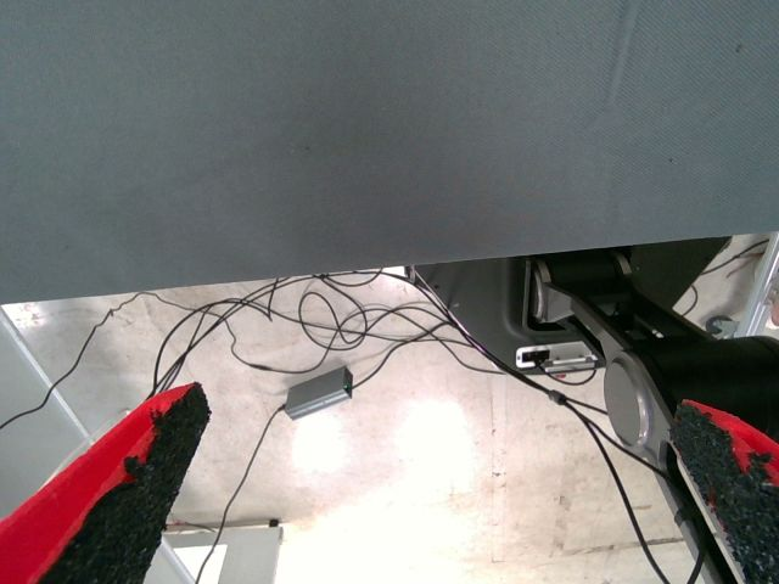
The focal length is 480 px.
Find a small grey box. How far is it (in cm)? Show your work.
Location: (325, 389)
Opposite edges: (285, 406), (352, 380)
Apparent size = √((352 − 285)² + (406 − 380)²) = 72 px
True size ≈ 23.4 cm
Distance = focal length × true size ÷ apparent size = 480 × 23.4 ÷ 72 = 156.0 cm
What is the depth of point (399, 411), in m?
1.646
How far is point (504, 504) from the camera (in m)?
1.988
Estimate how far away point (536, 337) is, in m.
1.008
